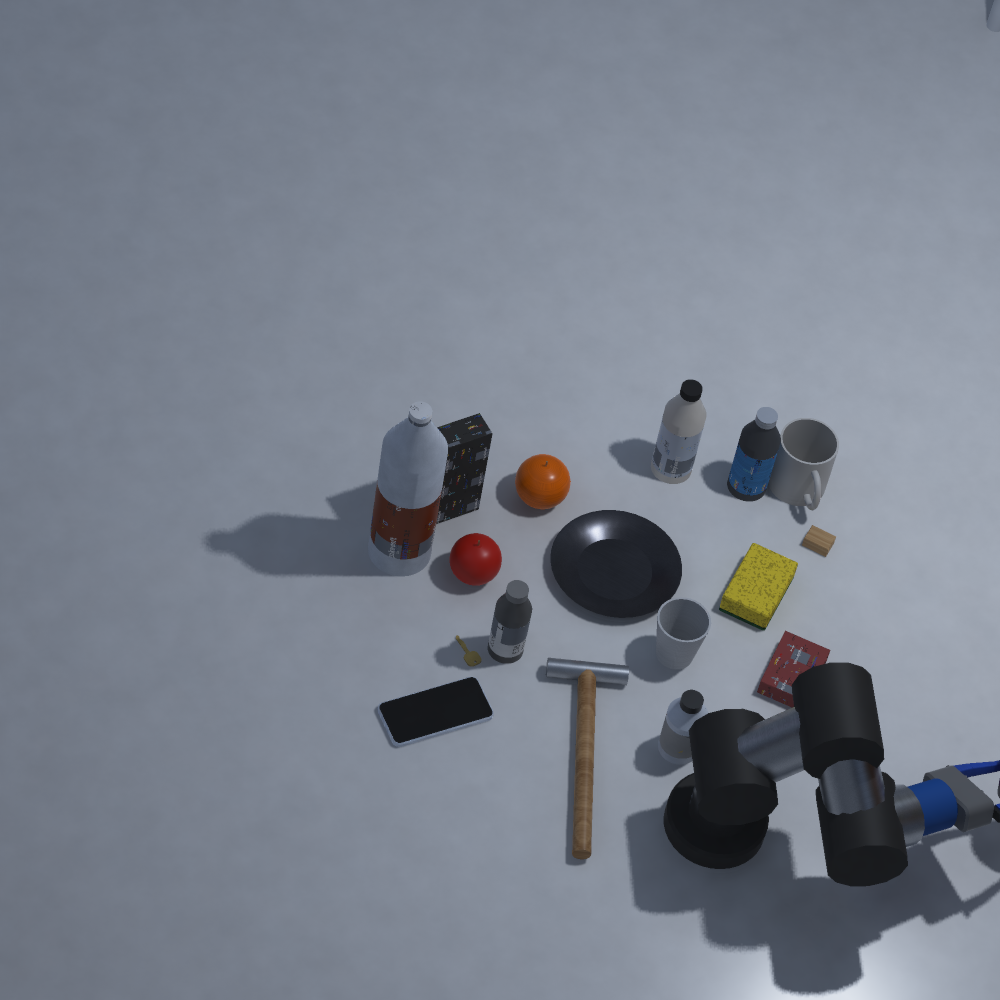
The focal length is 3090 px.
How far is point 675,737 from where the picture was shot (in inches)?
160.41

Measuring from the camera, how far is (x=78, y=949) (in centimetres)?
385.1

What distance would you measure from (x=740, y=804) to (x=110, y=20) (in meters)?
1.72

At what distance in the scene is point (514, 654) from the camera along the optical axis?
4172 millimetres

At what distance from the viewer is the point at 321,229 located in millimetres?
4624

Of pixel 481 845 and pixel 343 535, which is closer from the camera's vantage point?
pixel 481 845

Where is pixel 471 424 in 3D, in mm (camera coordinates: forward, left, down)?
(4206, 39, -103)

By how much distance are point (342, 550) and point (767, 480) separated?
0.61m

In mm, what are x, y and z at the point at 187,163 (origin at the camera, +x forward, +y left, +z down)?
(4673, 473, -509)

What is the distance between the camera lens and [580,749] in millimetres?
4089

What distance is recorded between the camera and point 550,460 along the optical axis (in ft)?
14.17

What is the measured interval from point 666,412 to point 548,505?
0.689ft

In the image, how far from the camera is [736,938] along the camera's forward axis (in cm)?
397.0

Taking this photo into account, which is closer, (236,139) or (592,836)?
(592,836)

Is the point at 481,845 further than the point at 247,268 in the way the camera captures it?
No

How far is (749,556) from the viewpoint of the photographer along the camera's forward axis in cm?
430.1

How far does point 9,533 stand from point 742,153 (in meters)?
1.34

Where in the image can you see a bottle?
(510, 623)
